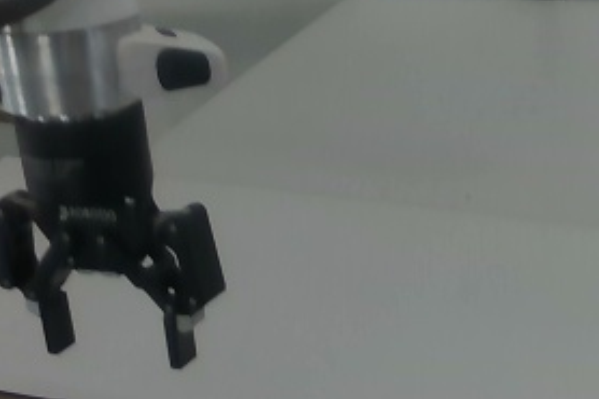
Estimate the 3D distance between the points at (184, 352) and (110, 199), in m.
0.109
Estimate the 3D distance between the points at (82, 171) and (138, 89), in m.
0.057
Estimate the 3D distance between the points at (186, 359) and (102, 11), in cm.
21.9
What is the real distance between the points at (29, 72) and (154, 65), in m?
0.070
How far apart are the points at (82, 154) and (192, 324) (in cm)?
12.8
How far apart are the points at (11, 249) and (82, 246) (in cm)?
5.4
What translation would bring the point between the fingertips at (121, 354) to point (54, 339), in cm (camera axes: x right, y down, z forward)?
-4.4, -1.0, 0.4
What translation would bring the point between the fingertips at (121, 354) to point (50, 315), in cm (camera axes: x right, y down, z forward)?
-4.5, -2.5, -0.3
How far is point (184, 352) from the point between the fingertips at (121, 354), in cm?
5.4
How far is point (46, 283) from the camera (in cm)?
82.6
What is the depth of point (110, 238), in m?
0.786
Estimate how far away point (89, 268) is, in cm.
81.0
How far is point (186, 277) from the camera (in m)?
0.783
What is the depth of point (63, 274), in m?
0.844
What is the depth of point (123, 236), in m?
0.789
